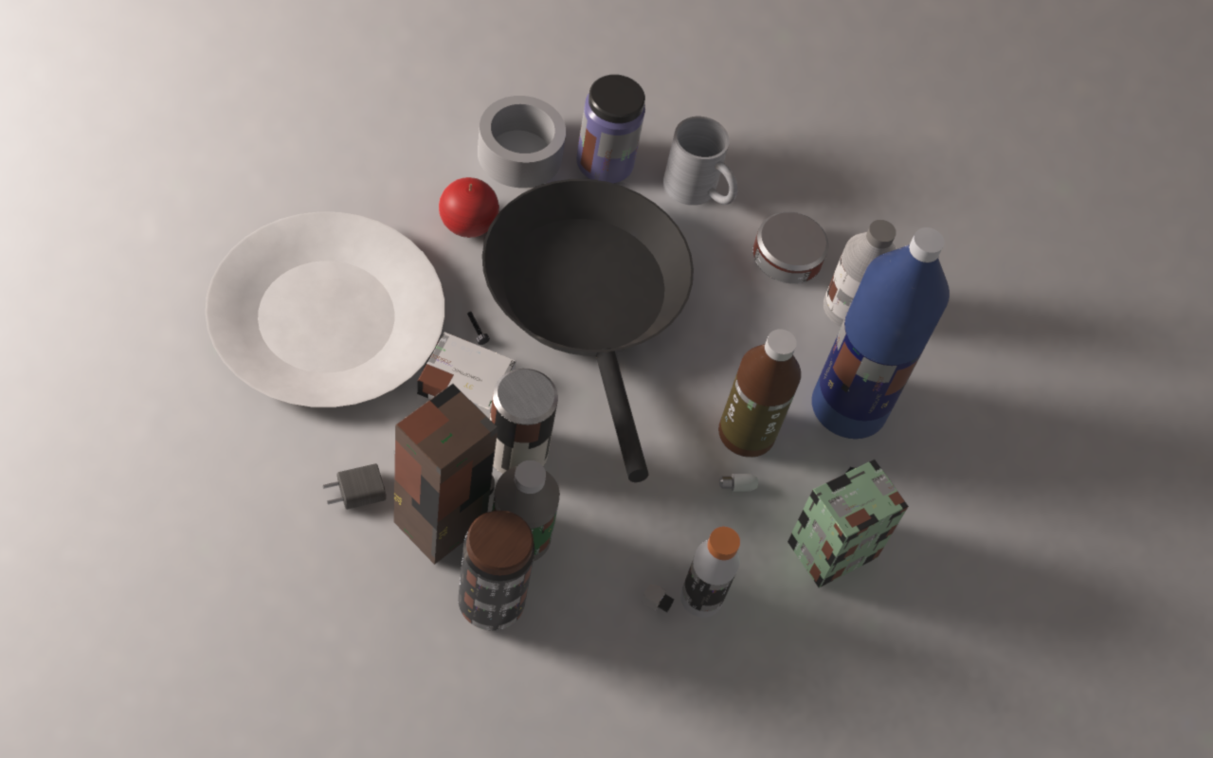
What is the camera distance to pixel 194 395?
1727 mm

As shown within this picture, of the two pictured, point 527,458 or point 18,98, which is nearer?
point 527,458

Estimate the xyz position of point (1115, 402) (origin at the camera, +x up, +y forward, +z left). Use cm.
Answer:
(-2.7, 186.5, -58.6)

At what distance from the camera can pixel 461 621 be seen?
1628 mm

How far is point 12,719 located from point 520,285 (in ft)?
2.32

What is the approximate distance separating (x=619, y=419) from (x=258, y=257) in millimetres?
454

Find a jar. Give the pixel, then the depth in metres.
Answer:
[610, 128], 1.854 metres

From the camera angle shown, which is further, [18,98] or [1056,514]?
[18,98]

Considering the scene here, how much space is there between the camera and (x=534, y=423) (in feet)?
5.32

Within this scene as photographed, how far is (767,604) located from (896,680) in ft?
0.49

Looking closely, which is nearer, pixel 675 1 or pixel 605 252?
pixel 605 252

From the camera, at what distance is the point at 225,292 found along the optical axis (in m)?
1.78

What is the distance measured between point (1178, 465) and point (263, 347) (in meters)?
1.03

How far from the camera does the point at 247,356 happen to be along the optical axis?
5.723 feet

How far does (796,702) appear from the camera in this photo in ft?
5.33

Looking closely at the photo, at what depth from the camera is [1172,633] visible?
1.72 meters

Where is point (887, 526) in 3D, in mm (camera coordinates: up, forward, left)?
(-149, 1639, -284)

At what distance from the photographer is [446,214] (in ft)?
6.03

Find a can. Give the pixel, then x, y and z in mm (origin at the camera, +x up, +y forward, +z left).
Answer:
(790,247), at (153, 1883, -214)
